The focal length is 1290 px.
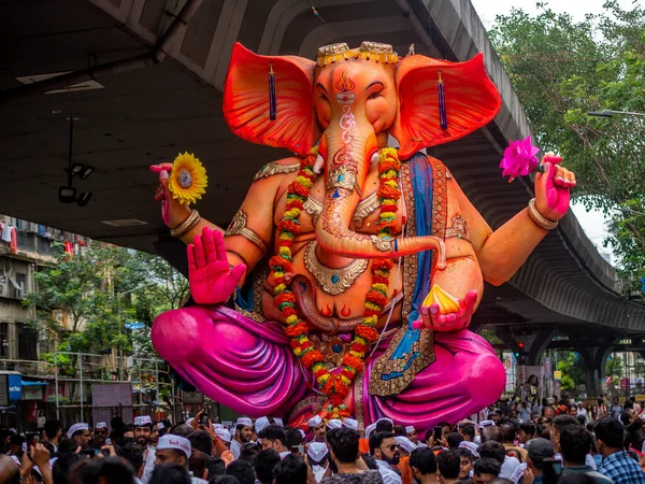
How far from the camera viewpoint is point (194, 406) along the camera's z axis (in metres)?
31.6

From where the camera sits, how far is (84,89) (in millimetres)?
12336

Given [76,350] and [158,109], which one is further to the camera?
[76,350]

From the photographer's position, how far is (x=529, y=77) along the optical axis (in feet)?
111

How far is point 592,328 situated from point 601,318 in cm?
791

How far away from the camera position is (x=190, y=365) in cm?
1088

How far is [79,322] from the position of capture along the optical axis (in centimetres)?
3619

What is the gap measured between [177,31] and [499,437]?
428 centimetres

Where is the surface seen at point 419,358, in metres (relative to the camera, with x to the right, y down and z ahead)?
(0.82, 0.98, 10.78)

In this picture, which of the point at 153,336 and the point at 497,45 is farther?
the point at 497,45

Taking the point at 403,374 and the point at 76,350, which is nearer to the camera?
the point at 403,374

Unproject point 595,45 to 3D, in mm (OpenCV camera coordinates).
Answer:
(7150, -5147, 33750)

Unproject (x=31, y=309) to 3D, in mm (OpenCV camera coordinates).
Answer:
(-8131, 1879, 35969)

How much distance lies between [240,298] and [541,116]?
2432cm

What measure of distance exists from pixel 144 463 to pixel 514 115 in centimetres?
1008

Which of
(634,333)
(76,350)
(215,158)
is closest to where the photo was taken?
(215,158)

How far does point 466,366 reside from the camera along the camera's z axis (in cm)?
1057

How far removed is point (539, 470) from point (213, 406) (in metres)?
22.2

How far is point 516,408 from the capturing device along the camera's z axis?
2867 cm

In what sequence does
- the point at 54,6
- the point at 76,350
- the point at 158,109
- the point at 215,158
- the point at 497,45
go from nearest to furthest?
1. the point at 54,6
2. the point at 158,109
3. the point at 215,158
4. the point at 76,350
5. the point at 497,45

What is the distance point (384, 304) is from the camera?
10.9 metres

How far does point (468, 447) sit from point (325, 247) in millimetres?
2824

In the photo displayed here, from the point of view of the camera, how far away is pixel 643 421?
539 inches
